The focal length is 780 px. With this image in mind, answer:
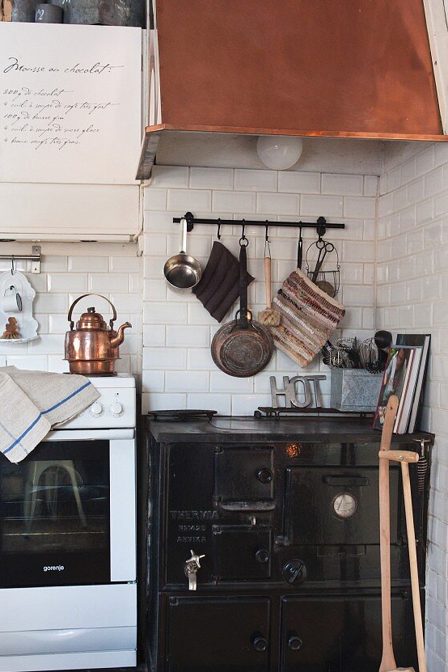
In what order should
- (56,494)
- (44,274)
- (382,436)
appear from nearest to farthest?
1. (382,436)
2. (56,494)
3. (44,274)

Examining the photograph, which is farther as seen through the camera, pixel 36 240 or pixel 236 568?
pixel 36 240

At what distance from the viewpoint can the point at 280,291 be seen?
3125 millimetres

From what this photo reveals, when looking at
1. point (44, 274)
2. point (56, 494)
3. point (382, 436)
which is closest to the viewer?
point (382, 436)

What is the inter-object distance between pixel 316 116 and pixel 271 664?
175 centimetres

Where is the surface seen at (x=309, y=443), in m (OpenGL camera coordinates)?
(0.27, -0.34, -2.50)

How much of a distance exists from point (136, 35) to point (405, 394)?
168 centimetres

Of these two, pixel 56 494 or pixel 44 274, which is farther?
pixel 44 274

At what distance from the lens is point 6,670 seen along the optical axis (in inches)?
110

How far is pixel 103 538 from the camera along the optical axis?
2824mm

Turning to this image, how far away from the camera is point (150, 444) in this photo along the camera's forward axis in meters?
2.85

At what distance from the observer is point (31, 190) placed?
117 inches

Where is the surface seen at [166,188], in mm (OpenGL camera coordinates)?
(-225, 584, -3080)

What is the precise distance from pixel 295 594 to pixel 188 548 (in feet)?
1.23

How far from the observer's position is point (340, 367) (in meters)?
3.04

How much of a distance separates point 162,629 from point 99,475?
0.60m

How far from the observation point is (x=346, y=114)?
2441 mm

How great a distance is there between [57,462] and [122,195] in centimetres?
103

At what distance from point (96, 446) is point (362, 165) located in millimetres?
1527

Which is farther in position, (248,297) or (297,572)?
(248,297)

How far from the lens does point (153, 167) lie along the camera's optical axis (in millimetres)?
3063

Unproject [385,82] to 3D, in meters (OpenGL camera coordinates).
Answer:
(0.52, 0.81, -2.48)

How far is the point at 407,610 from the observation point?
2.56 metres
